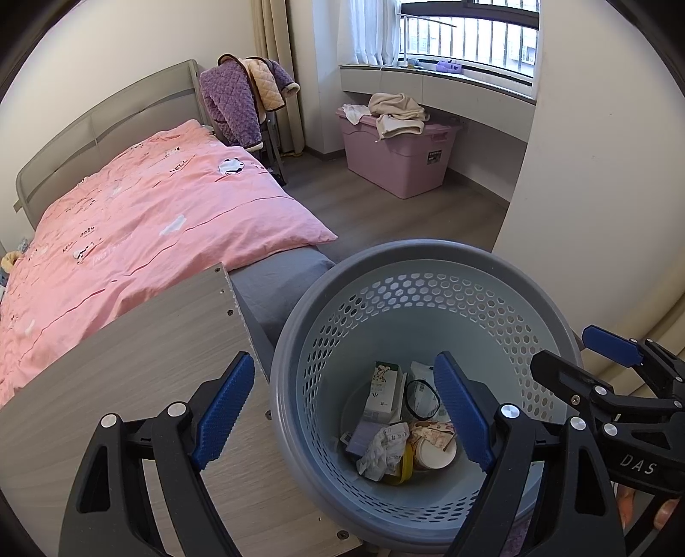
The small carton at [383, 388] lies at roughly 35 cm from the camera.
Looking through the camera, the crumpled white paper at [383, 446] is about 28 cm away.
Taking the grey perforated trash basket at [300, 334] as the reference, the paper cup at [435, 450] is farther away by 9 cm.
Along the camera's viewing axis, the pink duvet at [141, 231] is 53 cm out.
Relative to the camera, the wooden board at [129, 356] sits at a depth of 21 cm.
